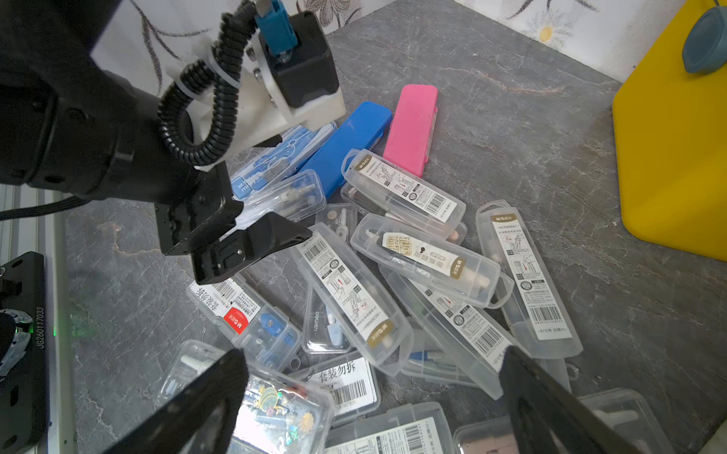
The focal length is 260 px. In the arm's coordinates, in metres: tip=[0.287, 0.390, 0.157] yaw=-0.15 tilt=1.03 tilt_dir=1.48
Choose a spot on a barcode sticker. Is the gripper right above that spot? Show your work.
Barcode sticker: at (417, 194)
Where the gripper would land: (386, 382)
Offset right in the picture ~ 0.038 m
Offset up in the picture ~ 0.149 m
Picture right, in the arm's axes = (cos(yaw), sin(yaw)) = (cos(-0.15), sin(-0.15)) = (0.989, -0.149)
Picture up, in the arm's axes = (-sin(yaw), cos(yaw)) = (0.149, 0.989)
Move = offset right * picture right + offset up * picture up = 0.038 * (0.989, -0.149) + 0.149 * (0.149, 0.989) = (0.060, 0.142) m
Goal = tip + move = (0.287, 0.390) + (0.060, 0.142) = (0.347, 0.532) m
Length of the move = sqrt(0.060**2 + 0.142**2) = 0.154 m
Lined up (within 0.02 m)? 0.154 >= 0.02, so no
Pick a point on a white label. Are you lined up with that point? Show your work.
White label: at (543, 311)
Where the gripper would land: (386, 382)
Offset right in the picture ~ 0.122 m
Offset up in the picture ~ 0.042 m
Picture right, in the arm's axes = (cos(yaw), sin(yaw)) = (cos(-0.15), sin(-0.15)) = (0.989, -0.149)
Picture up, in the arm's axes = (-sin(yaw), cos(yaw)) = (0.149, 0.989)
Move = offset right * picture right + offset up * picture up = 0.122 * (0.989, -0.149) + 0.042 * (0.149, 0.989) = (0.127, 0.023) m
Goal = tip + move = (0.287, 0.390) + (0.127, 0.023) = (0.414, 0.413) m
Length of the move = sqrt(0.127**2 + 0.023**2) = 0.129 m
Lined up (within 0.02 m)? 0.129 >= 0.02, so no
